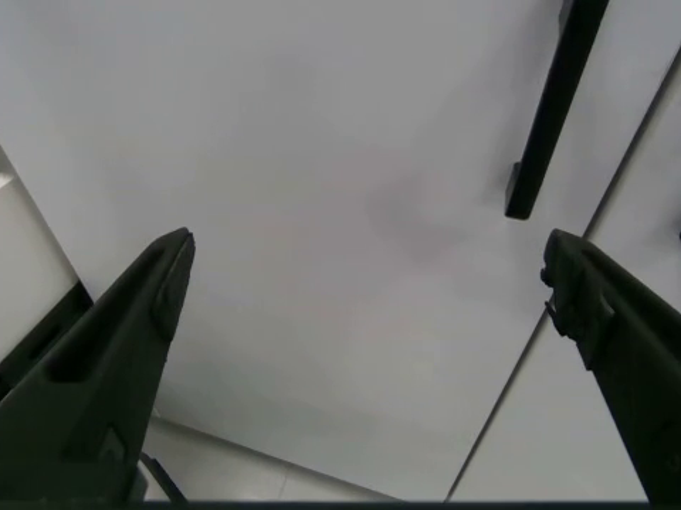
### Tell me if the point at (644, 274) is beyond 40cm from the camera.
no

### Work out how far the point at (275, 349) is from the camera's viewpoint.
40.8cm

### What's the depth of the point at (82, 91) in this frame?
27.9cm

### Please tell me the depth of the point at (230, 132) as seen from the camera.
26.6cm

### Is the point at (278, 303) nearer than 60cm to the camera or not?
yes

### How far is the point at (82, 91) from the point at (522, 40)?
24.8cm

